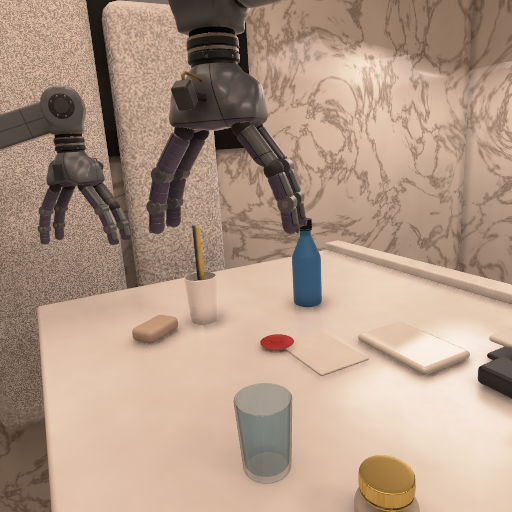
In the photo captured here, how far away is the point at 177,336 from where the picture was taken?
88.1 cm

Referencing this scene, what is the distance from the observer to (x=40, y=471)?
150.6cm

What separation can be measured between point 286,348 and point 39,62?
40.79 inches

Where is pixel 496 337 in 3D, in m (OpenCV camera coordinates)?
(0.385, 0.130, 0.694)

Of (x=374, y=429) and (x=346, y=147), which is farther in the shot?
(x=346, y=147)

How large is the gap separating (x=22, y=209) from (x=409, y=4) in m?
1.732

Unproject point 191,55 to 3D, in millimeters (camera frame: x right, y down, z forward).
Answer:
(-72, -222, 481)

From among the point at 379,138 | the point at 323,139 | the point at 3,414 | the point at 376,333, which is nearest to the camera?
the point at 376,333

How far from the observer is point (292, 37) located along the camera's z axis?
1629 mm

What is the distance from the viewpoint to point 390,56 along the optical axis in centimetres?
185.4

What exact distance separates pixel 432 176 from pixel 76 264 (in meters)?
1.659

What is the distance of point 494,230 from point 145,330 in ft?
6.181

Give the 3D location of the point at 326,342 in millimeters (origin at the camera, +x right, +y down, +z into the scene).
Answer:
(131, 160, 803)

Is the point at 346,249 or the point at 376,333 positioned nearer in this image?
the point at 376,333

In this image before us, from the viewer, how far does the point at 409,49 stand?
189.4 centimetres

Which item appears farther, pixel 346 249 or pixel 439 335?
pixel 346 249

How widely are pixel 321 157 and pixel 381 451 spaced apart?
142.8cm

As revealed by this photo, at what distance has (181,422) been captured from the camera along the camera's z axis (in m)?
0.601

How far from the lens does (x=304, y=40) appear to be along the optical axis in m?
1.654

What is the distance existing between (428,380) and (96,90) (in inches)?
46.53

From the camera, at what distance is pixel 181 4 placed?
0.465 metres

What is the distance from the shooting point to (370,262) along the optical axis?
1.314m

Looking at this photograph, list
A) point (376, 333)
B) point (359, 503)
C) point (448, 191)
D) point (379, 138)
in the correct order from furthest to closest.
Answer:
point (448, 191), point (379, 138), point (376, 333), point (359, 503)
